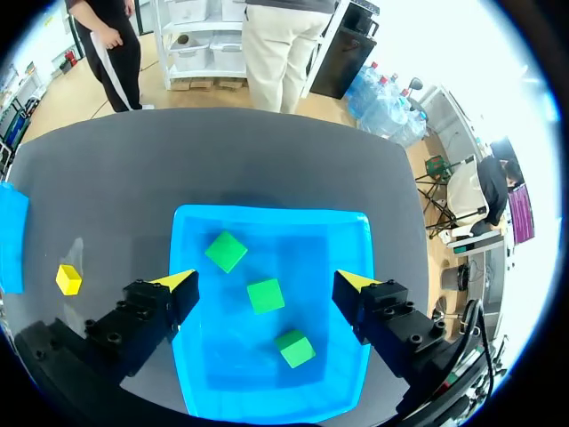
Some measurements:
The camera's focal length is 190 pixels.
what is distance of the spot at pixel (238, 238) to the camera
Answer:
0.198 m.
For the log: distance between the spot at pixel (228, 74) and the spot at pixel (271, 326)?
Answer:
1.420 m.
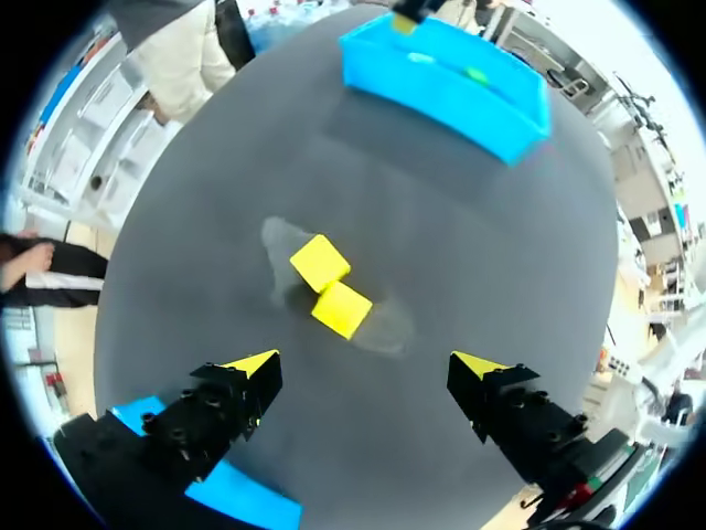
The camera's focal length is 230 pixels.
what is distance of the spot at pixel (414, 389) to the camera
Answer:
0.181 m.
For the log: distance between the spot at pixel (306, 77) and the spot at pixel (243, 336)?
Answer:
0.315 m.
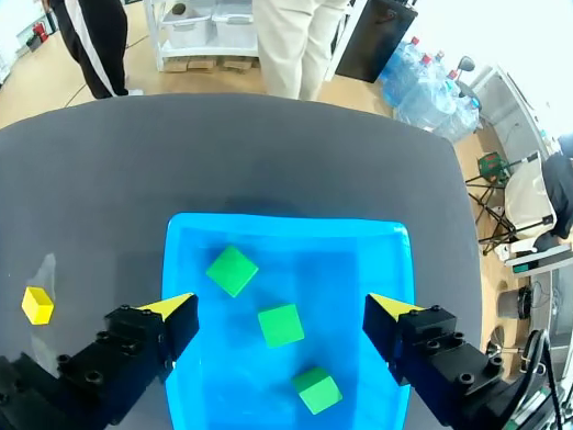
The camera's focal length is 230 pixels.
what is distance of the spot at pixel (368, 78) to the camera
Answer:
1.304 m.
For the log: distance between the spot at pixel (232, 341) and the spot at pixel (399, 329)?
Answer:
0.150 m.
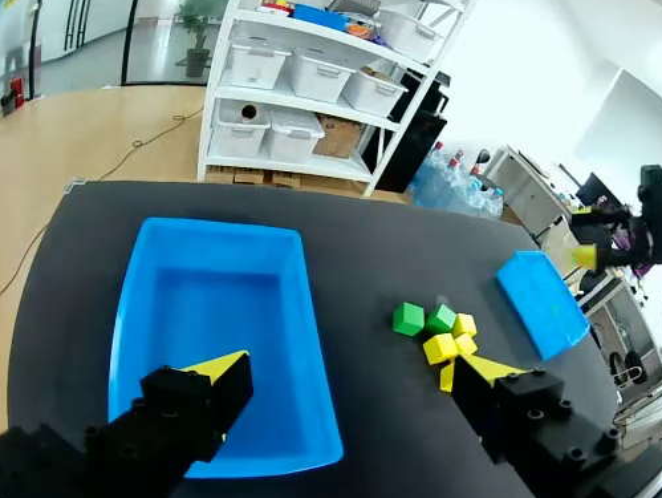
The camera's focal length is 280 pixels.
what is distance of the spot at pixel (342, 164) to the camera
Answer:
1.751 m.
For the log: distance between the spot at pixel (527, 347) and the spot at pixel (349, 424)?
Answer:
0.384 m.
